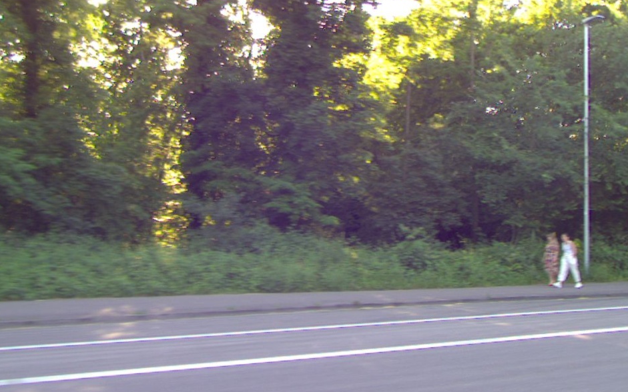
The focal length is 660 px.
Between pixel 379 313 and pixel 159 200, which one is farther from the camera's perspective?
pixel 159 200

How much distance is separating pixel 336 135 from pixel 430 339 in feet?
43.3

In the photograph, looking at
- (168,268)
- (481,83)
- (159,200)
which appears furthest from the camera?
(481,83)

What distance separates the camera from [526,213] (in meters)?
24.6

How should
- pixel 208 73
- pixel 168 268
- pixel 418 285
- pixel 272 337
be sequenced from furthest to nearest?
pixel 208 73 → pixel 418 285 → pixel 168 268 → pixel 272 337

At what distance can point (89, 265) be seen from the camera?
16.1 metres

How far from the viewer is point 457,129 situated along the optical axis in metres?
23.9

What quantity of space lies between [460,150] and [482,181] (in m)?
1.32

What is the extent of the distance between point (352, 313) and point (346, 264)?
5.45m

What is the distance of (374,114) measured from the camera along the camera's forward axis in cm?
2144

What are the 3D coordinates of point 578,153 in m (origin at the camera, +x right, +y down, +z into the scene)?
(9.54, -1.46, 24.46)

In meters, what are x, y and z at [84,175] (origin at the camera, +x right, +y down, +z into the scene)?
(-7.22, -0.60, 20.26)

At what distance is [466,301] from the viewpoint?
50.9 ft

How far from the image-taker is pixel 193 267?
1715 centimetres

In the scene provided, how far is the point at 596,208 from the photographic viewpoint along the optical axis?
87.0ft

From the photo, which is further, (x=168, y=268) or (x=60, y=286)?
(x=168, y=268)

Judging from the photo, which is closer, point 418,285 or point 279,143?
point 418,285

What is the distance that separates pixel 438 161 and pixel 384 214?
2555 millimetres

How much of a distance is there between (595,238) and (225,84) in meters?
14.3

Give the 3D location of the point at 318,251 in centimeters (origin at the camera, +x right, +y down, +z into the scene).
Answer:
(10, 154, 1916)

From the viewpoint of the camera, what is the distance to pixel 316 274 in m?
18.4

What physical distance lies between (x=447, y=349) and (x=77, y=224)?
14886 mm

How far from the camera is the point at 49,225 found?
18.7m
